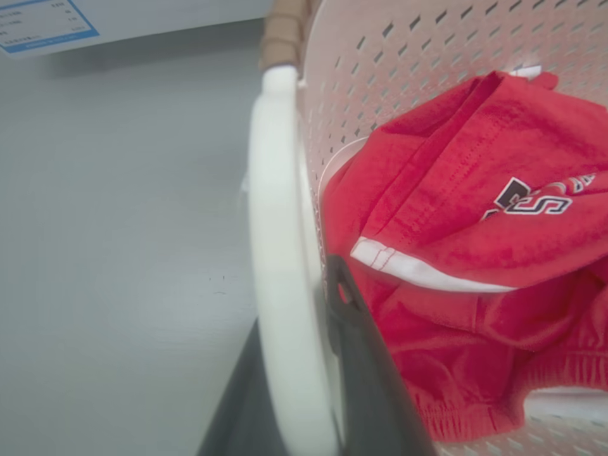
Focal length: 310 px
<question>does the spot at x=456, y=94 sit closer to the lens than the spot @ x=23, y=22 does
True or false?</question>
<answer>True.</answer>
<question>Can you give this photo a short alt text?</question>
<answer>A gripper at the rim of a pale perforated basket holding red clothing, on a plain grey surface.</answer>
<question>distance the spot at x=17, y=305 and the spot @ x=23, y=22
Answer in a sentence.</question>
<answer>The 3D distance between the spot at x=17, y=305 and the spot @ x=23, y=22 comes to 20.0cm.</answer>
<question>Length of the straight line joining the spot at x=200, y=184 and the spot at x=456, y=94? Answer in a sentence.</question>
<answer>As the crow flies, the spot at x=200, y=184 to the spot at x=456, y=94 is 18.1cm.</answer>
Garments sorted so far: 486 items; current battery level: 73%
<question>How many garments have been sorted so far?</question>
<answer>So far, 486 items have been sorted.</answer>
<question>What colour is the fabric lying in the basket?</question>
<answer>The fabric is mostly red with some white parts.</answer>
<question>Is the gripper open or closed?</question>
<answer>Closed, or nearly so, on the basket's rim.</answer>
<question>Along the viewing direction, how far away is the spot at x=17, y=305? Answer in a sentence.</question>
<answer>The spot at x=17, y=305 has a depth from the camera of 22.6cm.</answer>
